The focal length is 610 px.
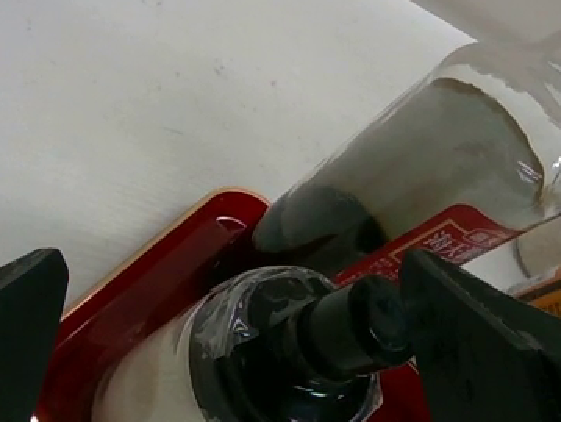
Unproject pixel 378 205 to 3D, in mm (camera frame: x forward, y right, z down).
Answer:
(223, 35, -2)

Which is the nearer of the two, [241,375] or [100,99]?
[241,375]

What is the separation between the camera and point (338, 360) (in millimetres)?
155

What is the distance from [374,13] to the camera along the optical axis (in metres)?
0.548

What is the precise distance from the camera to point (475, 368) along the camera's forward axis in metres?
0.103

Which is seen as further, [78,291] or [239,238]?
[239,238]

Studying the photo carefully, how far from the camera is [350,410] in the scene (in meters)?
0.175

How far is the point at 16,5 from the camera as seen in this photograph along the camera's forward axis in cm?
32.6

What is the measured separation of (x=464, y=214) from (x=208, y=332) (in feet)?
0.300

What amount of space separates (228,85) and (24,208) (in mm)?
166

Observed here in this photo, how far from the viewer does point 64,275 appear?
14.9cm

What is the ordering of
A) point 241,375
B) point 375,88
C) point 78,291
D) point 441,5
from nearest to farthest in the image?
point 241,375 → point 78,291 → point 375,88 → point 441,5

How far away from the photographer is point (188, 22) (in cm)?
40.0

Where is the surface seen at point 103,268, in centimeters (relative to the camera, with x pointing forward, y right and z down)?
(28.5, -8.4, 2.7)

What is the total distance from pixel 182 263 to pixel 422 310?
0.190 metres

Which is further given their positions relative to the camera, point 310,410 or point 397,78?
point 397,78

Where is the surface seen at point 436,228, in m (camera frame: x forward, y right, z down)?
(0.210, 0.053, 0.006)

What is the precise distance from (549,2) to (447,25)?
10.7 cm

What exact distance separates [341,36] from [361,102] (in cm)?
6.6

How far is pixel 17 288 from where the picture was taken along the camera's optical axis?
0.117 m

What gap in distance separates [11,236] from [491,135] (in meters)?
0.203

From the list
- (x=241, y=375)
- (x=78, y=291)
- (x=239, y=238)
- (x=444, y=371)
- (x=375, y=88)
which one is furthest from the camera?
(x=375, y=88)

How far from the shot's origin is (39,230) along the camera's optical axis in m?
0.275
